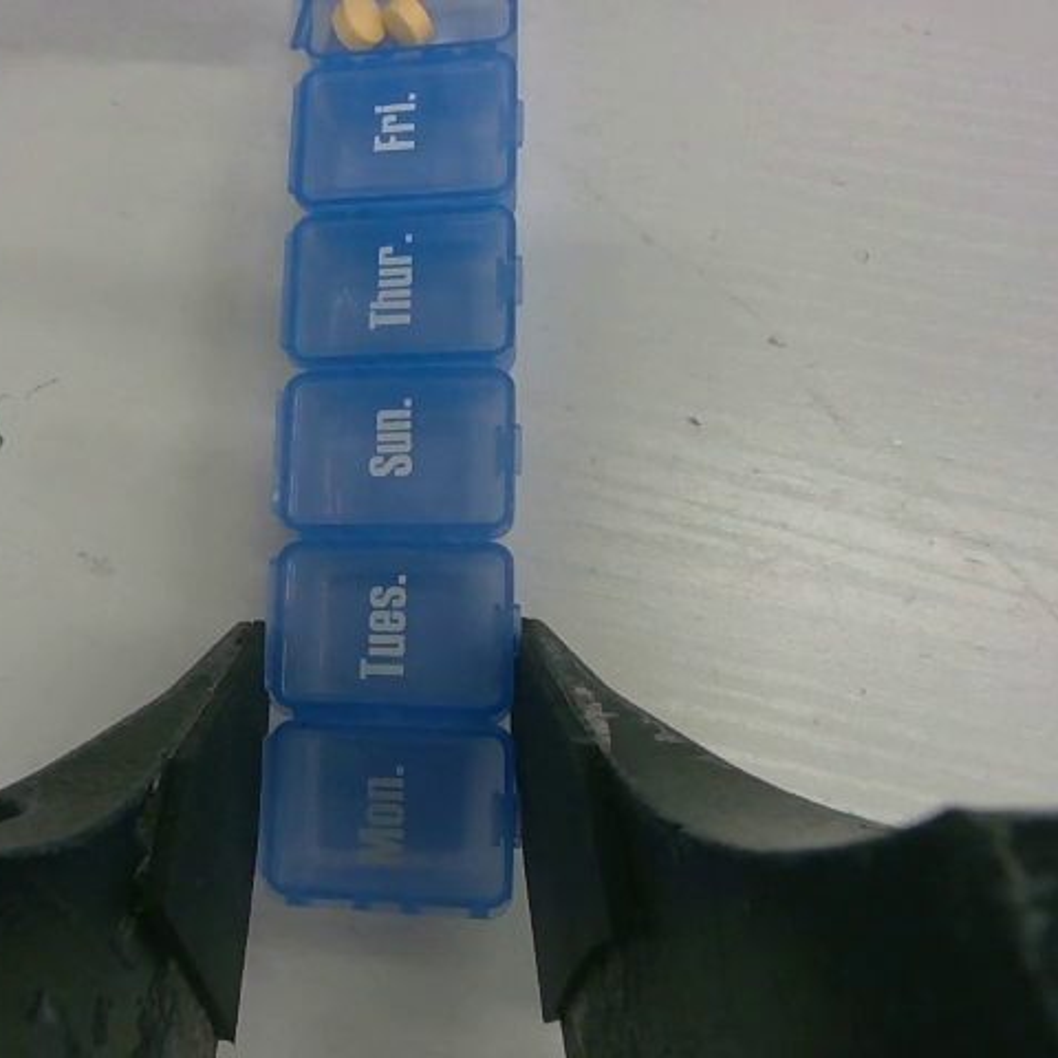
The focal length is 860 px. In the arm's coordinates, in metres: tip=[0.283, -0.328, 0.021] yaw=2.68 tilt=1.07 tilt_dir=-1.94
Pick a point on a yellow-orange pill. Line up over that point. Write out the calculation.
Yellow-orange pill: pixel (406, 31)
Spot straight below the gripper: (390, 638)
Gap right in the picture ~ 0.007 m
Gap up in the picture ~ 0.107 m
Picture right, in the arm's axes = (cos(yaw), sin(yaw)) = (cos(2.68), sin(2.68)) = (-0.895, 0.445)
Picture up, in the arm's axes = (-sin(yaw), cos(yaw)) = (-0.445, -0.895)
Move = gap right * picture right + gap up * picture up = 0.007 * (-0.895, 0.445) + 0.107 * (-0.445, -0.895) = (-0.054, -0.093) m
New position = tip + move = (0.283, -0.328) + (-0.054, -0.093) = (0.229, -0.421) m
Length of the move = sqrt((-0.054)**2 + (-0.093)**2) = 0.108 m
Already lined up (within 0.02 m)? 0.108 >= 0.02, so no
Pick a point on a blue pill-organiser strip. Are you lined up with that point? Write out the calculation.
Blue pill-organiser strip: pixel (386, 816)
Spot straight below the gripper: (390, 638)
Gap right in the picture ~ 0.002 m
Gap up in the picture ~ -0.028 m
Picture right, in the arm's axes = (cos(yaw), sin(yaw)) = (cos(2.68), sin(2.68)) = (-0.895, 0.445)
Picture up, in the arm's axes = (-sin(yaw), cos(yaw)) = (-0.445, -0.895)
Move = gap right * picture right + gap up * picture up = 0.002 * (-0.895, 0.445) + (-0.028) * (-0.445, -0.895) = (0.011, 0.026) m
New position = tip + move = (0.283, -0.328) + (0.011, 0.026) = (0.294, -0.302) m
Length of the move = sqrt(0.011**2 + 0.026**2) = 0.028 m
Lined up (within 0.02 m)? 0.028 >= 0.02, so no
